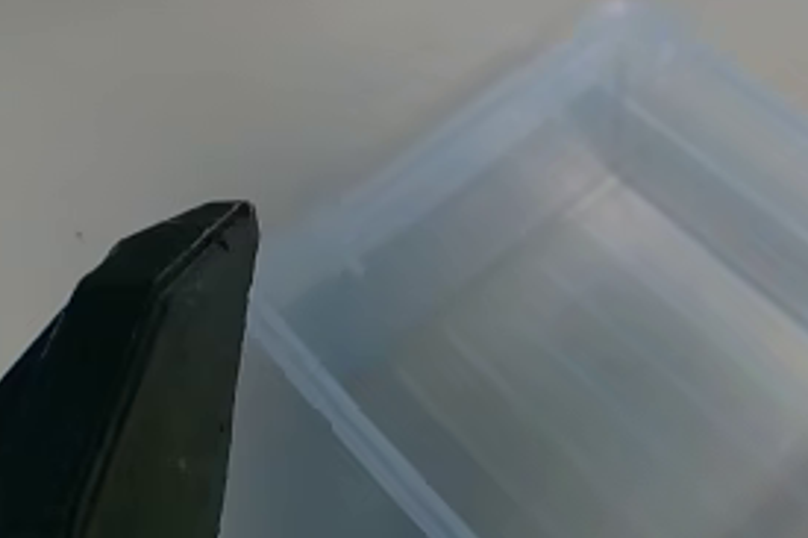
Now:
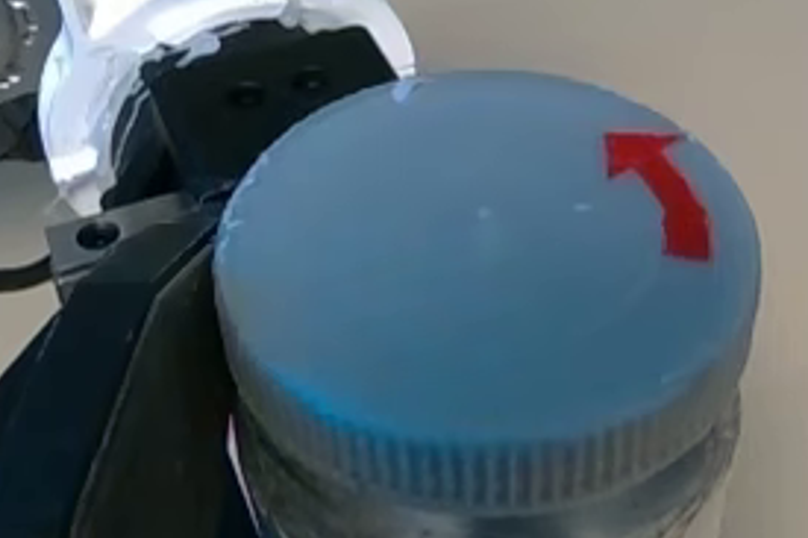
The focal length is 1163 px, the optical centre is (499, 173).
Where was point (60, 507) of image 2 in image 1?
on the gripper
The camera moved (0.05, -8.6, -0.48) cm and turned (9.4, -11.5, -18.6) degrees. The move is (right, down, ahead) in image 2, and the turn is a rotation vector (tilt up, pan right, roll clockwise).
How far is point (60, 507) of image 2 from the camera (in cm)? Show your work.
Same point in image 1: it moves with the camera, so can't triangulate
Depth by eye ≈ 8.0 cm
